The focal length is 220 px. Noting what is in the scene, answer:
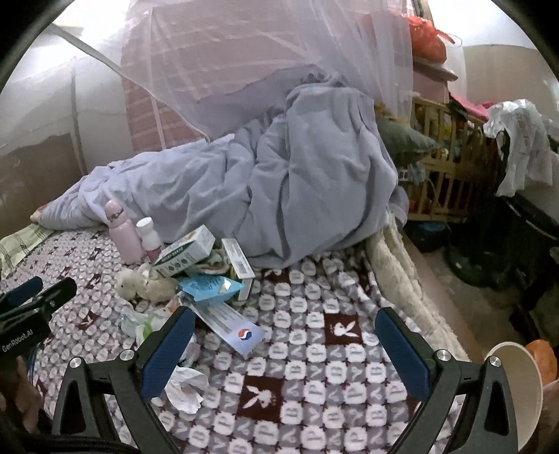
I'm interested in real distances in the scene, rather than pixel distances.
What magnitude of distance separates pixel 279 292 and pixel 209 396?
0.621 ft

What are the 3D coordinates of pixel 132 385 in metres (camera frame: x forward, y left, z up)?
(0.048, 0.049, -0.046)

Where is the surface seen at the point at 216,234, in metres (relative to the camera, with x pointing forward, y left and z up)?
(0.379, 0.116, 0.024)

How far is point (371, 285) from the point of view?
11.66 inches

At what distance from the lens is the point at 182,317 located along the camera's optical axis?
0.308 feet

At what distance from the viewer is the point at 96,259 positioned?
464 mm

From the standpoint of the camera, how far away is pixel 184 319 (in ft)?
0.312

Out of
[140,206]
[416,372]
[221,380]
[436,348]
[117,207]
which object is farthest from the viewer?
[140,206]

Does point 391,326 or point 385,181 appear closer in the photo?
point 391,326

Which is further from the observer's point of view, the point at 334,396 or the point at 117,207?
the point at 117,207

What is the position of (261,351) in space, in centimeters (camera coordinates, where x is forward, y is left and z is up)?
(25.7, 2.5, -13.6)

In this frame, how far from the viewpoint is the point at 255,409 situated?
0.608 feet

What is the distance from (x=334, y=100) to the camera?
0.316m

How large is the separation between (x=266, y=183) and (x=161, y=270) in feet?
0.779

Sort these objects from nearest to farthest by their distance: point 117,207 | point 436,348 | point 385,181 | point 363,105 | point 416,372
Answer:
point 416,372, point 436,348, point 385,181, point 363,105, point 117,207

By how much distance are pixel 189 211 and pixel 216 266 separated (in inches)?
5.44

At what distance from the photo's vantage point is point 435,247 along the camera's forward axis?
100.8 centimetres

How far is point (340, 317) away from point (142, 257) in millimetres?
478

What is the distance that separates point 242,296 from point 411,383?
0.287 meters

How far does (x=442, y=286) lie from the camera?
0.290 metres

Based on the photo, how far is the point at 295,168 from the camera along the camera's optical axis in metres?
0.327

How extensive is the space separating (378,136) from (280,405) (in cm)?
42.4

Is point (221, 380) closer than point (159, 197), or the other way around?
point (221, 380)
